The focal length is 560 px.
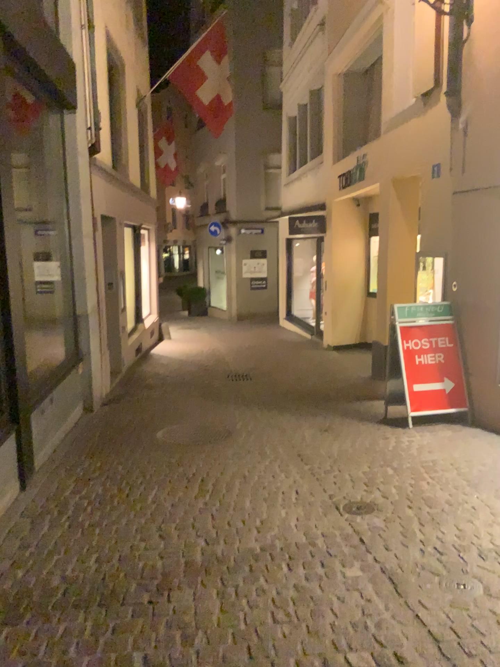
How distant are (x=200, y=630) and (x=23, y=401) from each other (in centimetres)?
209

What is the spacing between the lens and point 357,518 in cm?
341

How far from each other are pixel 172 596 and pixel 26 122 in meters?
3.29

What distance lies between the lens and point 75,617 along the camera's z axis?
2.41m

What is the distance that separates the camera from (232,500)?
12.2 ft

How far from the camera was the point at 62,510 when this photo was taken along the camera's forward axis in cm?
355

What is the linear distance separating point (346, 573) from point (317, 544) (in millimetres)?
325

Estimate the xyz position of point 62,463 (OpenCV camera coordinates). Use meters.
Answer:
(-1.46, 1.07, 4.35)

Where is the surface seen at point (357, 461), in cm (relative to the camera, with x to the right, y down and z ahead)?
(86, 107, 443)

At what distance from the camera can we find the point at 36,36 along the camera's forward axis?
423cm

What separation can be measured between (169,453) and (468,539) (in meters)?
2.48

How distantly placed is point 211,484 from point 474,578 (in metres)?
1.88

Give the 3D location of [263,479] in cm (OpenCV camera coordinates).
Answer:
(10, 113, 411)

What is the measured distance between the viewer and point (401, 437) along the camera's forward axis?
16.3ft

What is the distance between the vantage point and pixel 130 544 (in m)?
3.09

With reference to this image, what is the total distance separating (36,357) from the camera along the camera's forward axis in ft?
15.3

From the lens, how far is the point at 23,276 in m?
3.89
